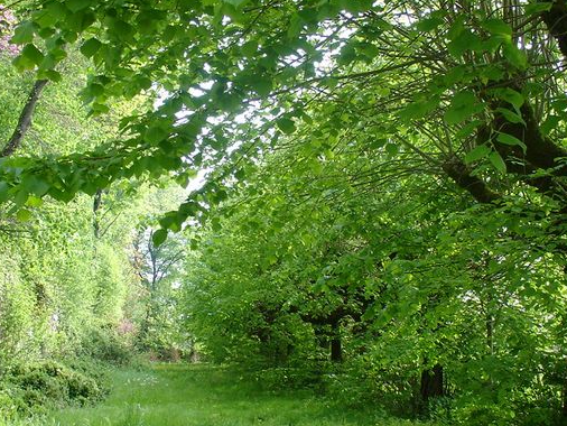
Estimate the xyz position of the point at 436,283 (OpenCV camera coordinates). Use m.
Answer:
(1.45, 0.68, 6.69)

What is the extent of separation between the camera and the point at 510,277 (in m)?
5.91

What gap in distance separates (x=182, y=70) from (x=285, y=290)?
7966 mm

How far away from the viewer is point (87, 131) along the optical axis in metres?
17.7

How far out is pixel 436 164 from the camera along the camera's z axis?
27.8 ft

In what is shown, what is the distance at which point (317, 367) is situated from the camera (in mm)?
16548

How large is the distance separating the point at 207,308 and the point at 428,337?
1063 cm

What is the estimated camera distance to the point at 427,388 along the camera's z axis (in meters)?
12.5

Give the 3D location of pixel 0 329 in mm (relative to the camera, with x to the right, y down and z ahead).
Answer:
(-6107, 2486, 13964)

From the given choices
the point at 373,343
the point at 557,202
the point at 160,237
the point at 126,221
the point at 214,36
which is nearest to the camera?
the point at 160,237

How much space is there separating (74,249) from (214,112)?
566 inches

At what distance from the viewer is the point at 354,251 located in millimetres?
8394

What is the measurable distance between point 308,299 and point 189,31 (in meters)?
6.76

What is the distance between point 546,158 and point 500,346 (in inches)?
85.7

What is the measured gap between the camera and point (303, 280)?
12809 mm

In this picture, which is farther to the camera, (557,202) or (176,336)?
(176,336)

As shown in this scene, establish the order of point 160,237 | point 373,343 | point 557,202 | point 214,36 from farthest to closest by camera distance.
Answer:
point 373,343 → point 557,202 → point 214,36 → point 160,237

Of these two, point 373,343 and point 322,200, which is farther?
point 373,343

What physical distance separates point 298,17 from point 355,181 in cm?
562

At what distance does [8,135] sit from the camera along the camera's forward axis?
54.2 feet

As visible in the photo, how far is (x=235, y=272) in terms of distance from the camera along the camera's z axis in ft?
52.3

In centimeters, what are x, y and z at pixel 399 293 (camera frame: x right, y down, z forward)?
(108, 77, 654)

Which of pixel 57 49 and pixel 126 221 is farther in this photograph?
pixel 126 221
